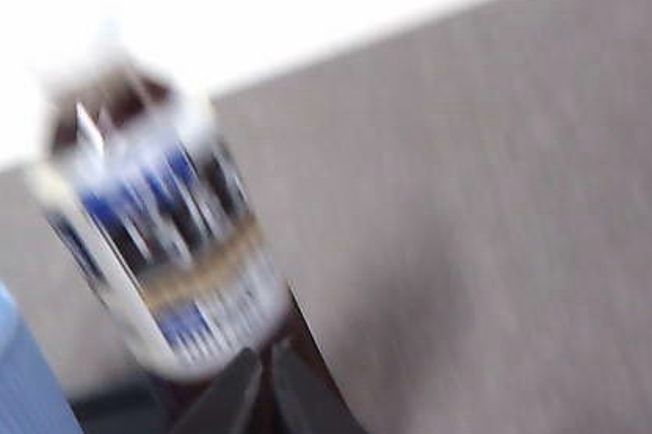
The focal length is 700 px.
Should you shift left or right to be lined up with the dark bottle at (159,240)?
Left, that's it.

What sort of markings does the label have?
It has blue and black patches, a tan band and some unreadable lettering on white.

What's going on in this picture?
A blurry, tilted view shows a dark brown bottle with a white, blue, black and tan label near dark gripper fingers, against a greyish-brown surface.

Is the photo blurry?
Yes, quite blurry.

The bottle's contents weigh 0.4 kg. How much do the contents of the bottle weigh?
The contents weigh 0.4 kg.

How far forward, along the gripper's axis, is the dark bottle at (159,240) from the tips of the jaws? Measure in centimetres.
The dark bottle at (159,240): 8.3 centimetres.

